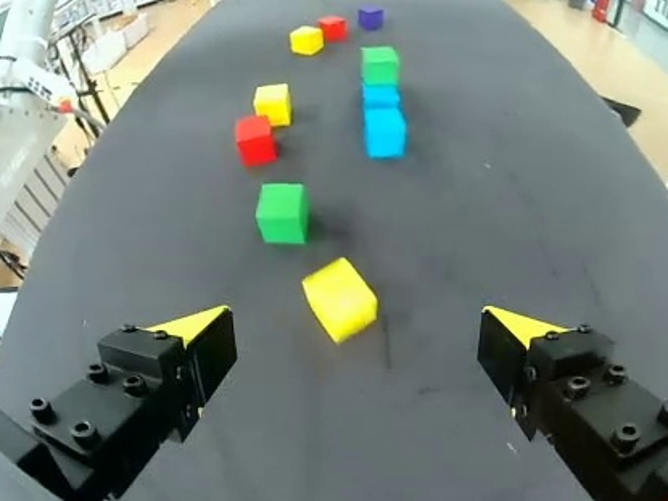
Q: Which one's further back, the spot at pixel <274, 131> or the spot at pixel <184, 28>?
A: spot at pixel <184, 28>
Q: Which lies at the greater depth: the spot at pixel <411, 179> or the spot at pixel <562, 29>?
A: spot at pixel <562, 29>
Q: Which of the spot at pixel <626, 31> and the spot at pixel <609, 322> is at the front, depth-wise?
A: spot at pixel <609, 322>
